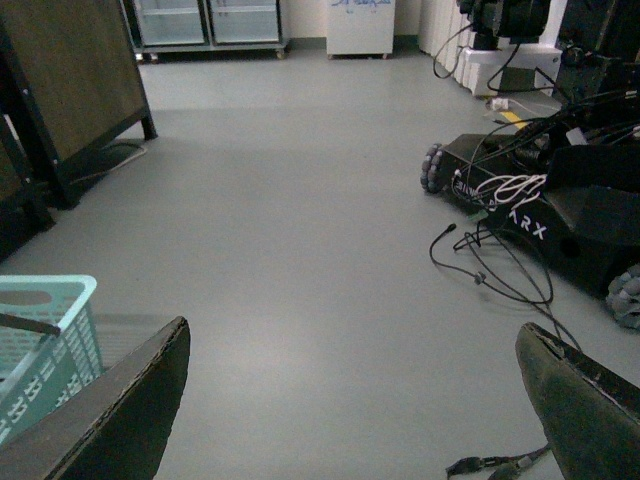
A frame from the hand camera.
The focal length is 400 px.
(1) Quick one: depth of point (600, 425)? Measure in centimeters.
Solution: 7.4 cm.
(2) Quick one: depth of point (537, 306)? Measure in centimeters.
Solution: 79.9 cm.
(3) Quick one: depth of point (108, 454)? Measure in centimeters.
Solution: 6.8 cm.
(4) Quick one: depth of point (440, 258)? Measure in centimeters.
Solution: 95.7 cm.
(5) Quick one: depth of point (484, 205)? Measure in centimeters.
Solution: 99.0 cm.
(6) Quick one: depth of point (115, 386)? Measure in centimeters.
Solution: 7.3 cm.
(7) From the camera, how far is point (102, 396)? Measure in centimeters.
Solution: 7.1 cm.
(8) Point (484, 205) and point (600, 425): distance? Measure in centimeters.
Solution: 99.1 cm.
